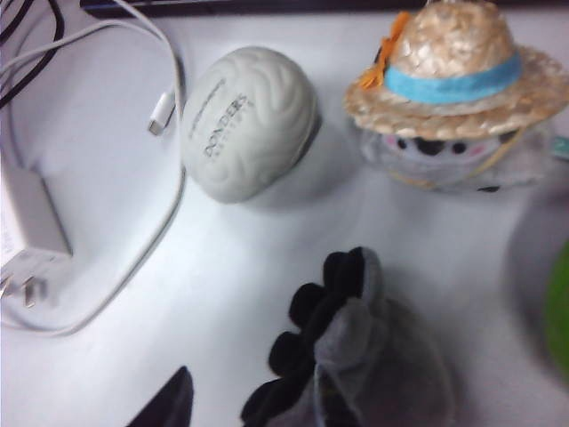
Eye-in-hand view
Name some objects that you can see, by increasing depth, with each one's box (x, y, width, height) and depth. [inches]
plush toy: [242, 248, 212, 179]; 4.2 in
straw hat: [344, 1, 225, 140]; 4.9 in
gray brain stress ball: [181, 47, 136, 156]; 6.5 in
white power adapter: [0, 157, 71, 150]; 8.6 in
white USB cable: [0, 0, 186, 336]; 9.4 in
black cable: [0, 0, 65, 109]; 11.7 in
black cable: [0, 0, 34, 45]; 12.6 in

